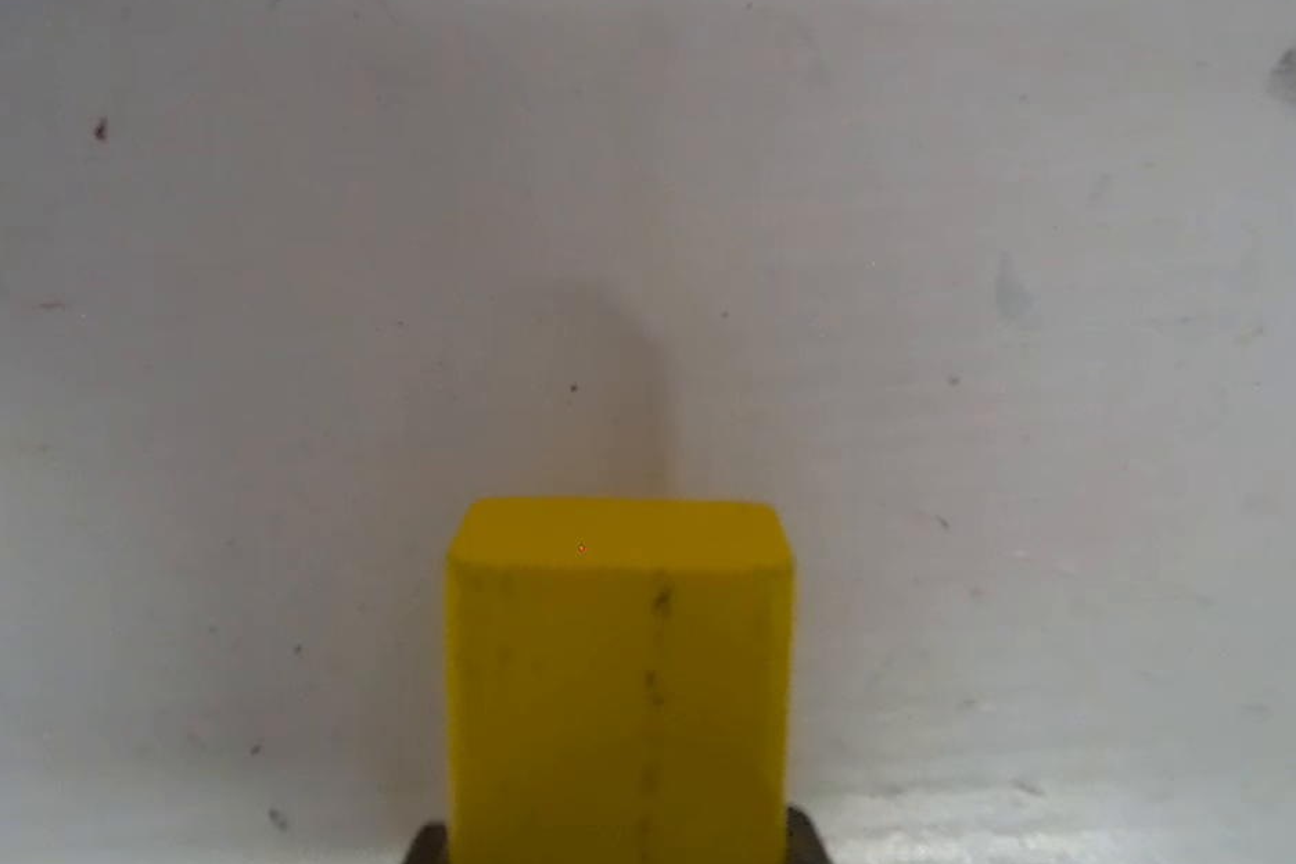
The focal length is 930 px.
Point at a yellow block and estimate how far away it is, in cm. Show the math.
Location: (620, 610)
Edge pixels: (451, 839), (783, 839)
Size in pixels = 783 − 451 = 332 px
Real size ≈ 2.9 cm
Depth = focal length × real size / size in pixels = 930 × 2.9 / 332 = 8.1 cm
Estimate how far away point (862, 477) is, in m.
0.103
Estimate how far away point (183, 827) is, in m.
0.110
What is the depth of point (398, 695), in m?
0.108
